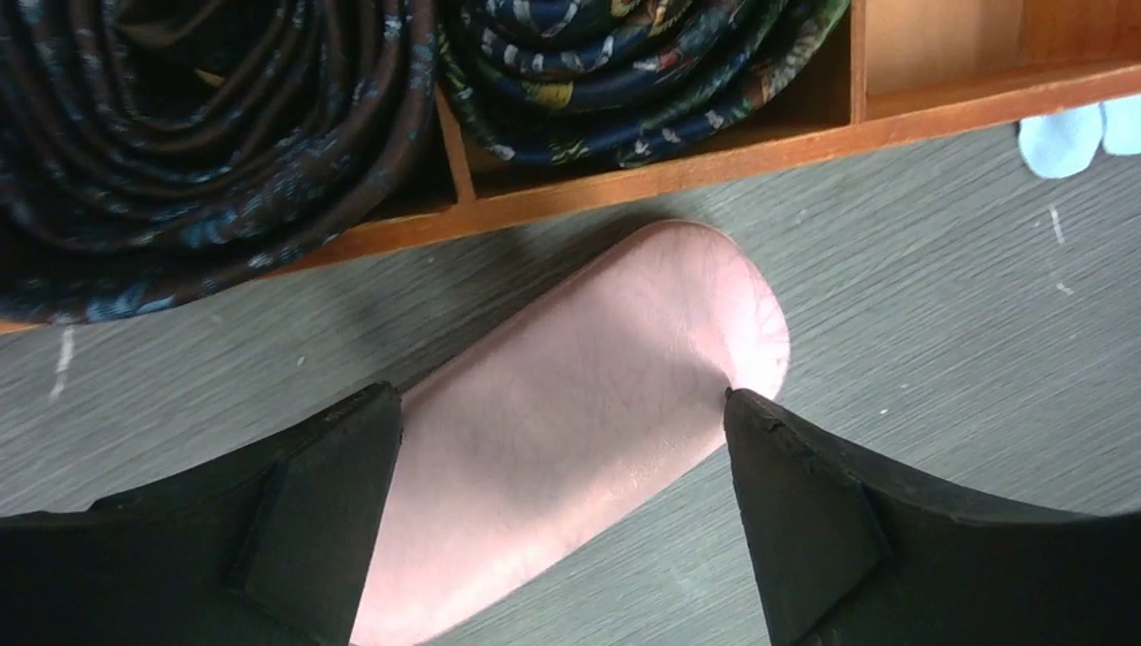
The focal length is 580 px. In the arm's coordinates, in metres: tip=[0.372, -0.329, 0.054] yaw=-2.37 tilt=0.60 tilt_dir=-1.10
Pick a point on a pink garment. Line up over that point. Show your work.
Pink garment: pixel (564, 417)
Where the gripper would land: (560, 396)
Error right in the image ≈ 0.001 m
Error up in the image ≈ -0.005 m
Image right, in the arm's axes = (cos(yaw), sin(yaw)) = (cos(-2.37), sin(-2.37)) = (-0.717, -0.697)
Image up, in the arm's axes = (-sin(yaw), cos(yaw)) = (0.697, -0.717)
Move = error right · image right + error up · image up = 0.001 · (-0.717, -0.697) + (-0.005) · (0.697, -0.717) = (-0.004, 0.003) m
Target = tip + move = (0.372, -0.329) + (-0.004, 0.003) = (0.368, -0.326) m
Length of the move = √((-0.004)² + 0.003²) = 0.005 m
Already lined up (within 0.02 m)? 0.005 < 0.02, so yes
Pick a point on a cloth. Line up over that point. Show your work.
Cloth: pixel (179, 181)
Where the gripper would land: (560, 396)
Error right in the image ≈ -0.067 m
Error up in the image ≈ 0.057 m
Image right, in the arm's axes = (cos(yaw), sin(yaw)) = (cos(-2.37), sin(-2.37)) = (-0.717, -0.697)
Image up, in the arm's axes = (-sin(yaw), cos(yaw)) = (0.697, -0.717)
Move = error right · image right + error up · image up = -0.067 · (-0.717, -0.697) + 0.057 · (0.697, -0.717) = (0.088, 0.006) m
Target = tip + move = (0.372, -0.329) + (0.088, 0.006) = (0.460, -0.323) m
Length of the move = √(0.088² + 0.006²) = 0.088 m
Already lined up (within 0.02 m)? 0.088 ≥ 0.02, so no
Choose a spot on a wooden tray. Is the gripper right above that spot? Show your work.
Wooden tray: pixel (933, 67)
Where the gripper would land: (560, 396)
Error right in the image ≈ 0.113 m
Error up in the image ≈ 0.084 m
Image right, in the arm's axes = (cos(yaw), sin(yaw)) = (cos(-2.37), sin(-2.37)) = (-0.717, -0.697)
Image up, in the arm's axes = (-sin(yaw), cos(yaw)) = (0.697, -0.717)
Move = error right · image right + error up · image up = 0.113 · (-0.717, -0.697) + 0.084 · (0.697, -0.717) = (-0.022, -0.139) m
Target = tip + move = (0.372, -0.329) + (-0.022, -0.139) = (0.350, -0.468) m
Length of the move = √((-0.022)² + (-0.139)²) = 0.141 m
Lined up (within 0.02 m)? 0.141 ≥ 0.02, so no
